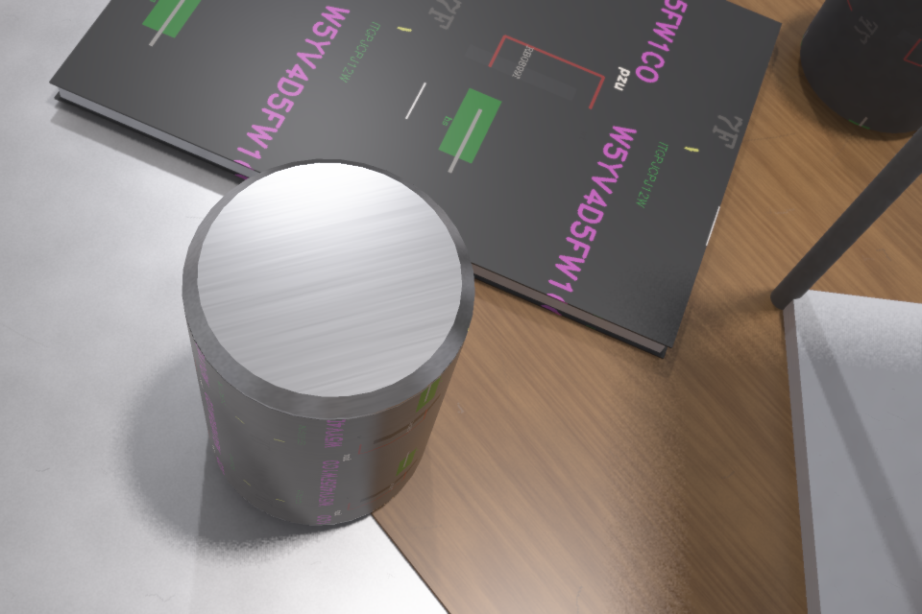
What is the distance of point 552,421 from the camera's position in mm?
381

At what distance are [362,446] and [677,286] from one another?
165 millimetres

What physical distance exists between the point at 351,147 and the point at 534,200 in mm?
72

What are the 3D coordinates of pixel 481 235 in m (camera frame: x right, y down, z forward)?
(0.008, -0.026, 0.397)

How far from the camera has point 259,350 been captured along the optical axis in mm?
259

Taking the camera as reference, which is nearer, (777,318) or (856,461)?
(856,461)

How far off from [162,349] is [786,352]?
22.9cm

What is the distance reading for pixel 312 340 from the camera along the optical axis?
0.262 m

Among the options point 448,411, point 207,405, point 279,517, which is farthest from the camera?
point 448,411

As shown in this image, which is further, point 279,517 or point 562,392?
point 562,392

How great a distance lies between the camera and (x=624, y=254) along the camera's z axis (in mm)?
403

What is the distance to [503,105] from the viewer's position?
42.5 centimetres

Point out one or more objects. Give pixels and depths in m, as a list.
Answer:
- book (473, 115): 0.420 m

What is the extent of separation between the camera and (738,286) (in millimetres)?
416

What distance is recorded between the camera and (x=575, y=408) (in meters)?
0.384

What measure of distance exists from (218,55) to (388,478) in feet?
0.618

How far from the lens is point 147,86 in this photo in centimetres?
40.4

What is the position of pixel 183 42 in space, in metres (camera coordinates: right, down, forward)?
(-0.107, -0.102, 0.415)
